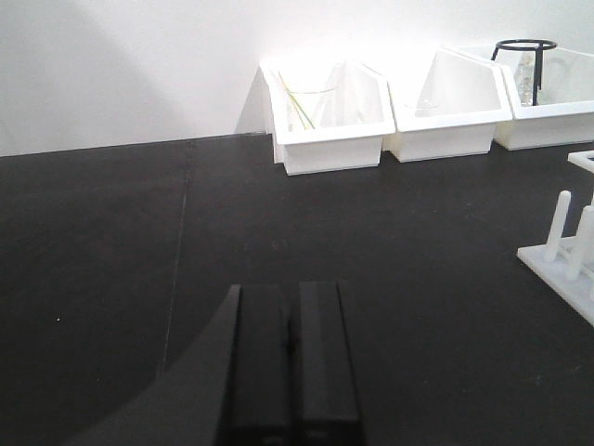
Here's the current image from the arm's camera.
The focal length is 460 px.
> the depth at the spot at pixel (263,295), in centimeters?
10.8 centimeters
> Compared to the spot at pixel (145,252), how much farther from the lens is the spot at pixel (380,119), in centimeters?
13.3 centimeters
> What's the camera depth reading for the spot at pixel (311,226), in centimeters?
50.5 centimeters
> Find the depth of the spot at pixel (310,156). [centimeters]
61.7 centimeters
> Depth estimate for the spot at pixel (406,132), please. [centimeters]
60.4 centimeters
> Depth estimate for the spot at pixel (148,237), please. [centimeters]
50.7 centimeters
